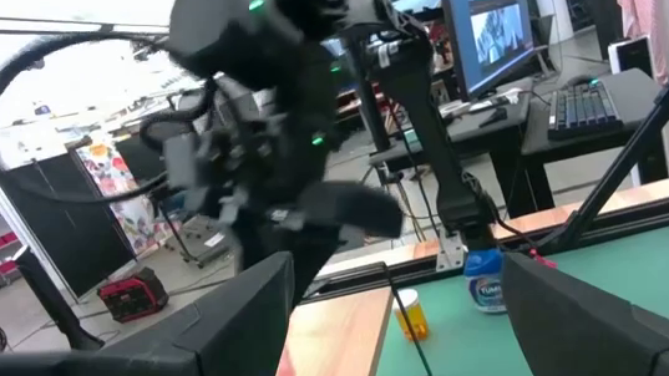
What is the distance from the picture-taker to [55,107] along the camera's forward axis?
431.9 cm

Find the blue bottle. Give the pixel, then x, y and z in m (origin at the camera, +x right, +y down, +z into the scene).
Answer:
[485, 280], at (0.216, 0.133, 0.561)

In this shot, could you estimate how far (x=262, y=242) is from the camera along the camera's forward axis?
0.265 metres

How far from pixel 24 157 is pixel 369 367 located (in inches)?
193.40

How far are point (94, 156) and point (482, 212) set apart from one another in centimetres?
454.0

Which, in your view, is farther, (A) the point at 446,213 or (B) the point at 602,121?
(B) the point at 602,121

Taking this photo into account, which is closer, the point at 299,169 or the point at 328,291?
the point at 299,169

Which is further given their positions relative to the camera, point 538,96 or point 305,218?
point 538,96

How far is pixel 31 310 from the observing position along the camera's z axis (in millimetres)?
3656

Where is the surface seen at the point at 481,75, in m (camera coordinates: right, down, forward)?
(0.376, -0.288, 1.013)

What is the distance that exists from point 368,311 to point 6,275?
15.996 ft

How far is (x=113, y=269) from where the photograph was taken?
424.6 cm

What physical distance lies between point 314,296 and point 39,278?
3268mm

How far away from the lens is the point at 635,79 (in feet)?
3.535

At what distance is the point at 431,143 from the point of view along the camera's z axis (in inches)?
23.06

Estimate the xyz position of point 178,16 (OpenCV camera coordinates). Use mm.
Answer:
(-89, -98, 239)

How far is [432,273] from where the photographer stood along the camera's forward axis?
721mm

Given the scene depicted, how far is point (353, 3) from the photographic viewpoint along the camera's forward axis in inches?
15.95
